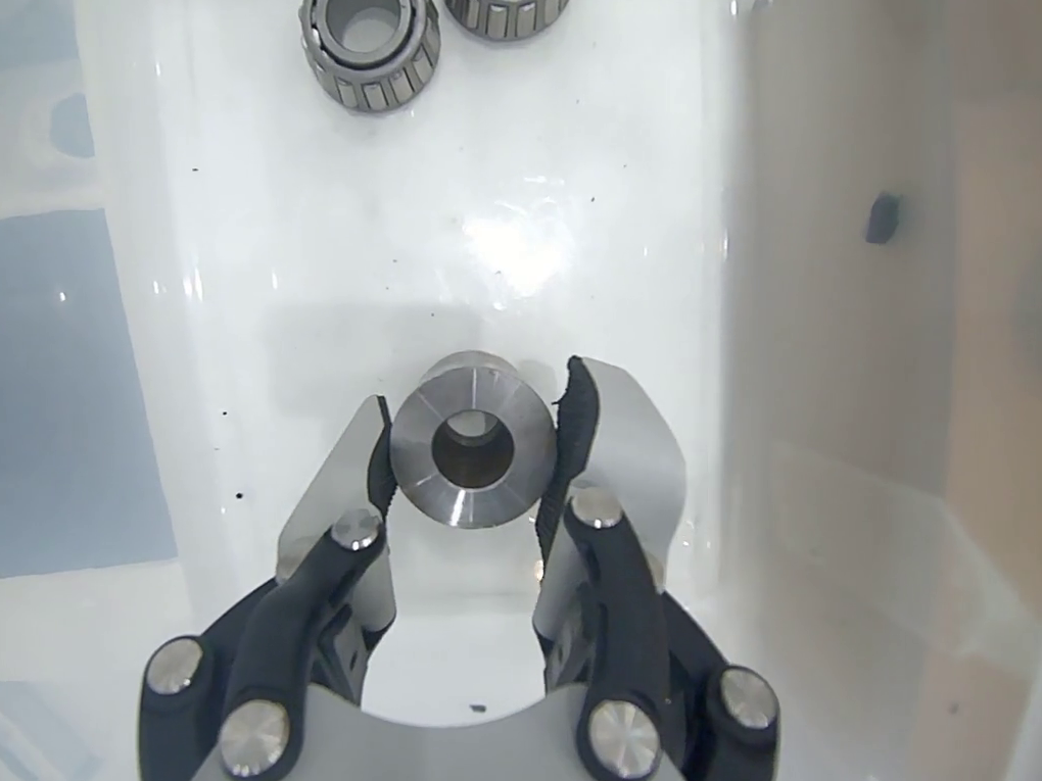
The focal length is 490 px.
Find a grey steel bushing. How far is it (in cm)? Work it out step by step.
Position in the image: (369, 76)
Endpoints: (308, 61), (431, 0)
Apparent size = √((431 - 308)² + (61 - 0)²) = 137 px
Real size ≈ 3.6 cm
Distance from the camera = focal length × real size / apparent size = 490 × 3.6 / 137 = 12.9 cm
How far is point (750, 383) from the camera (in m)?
0.149
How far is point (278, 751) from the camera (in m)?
0.056
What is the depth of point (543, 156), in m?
0.144
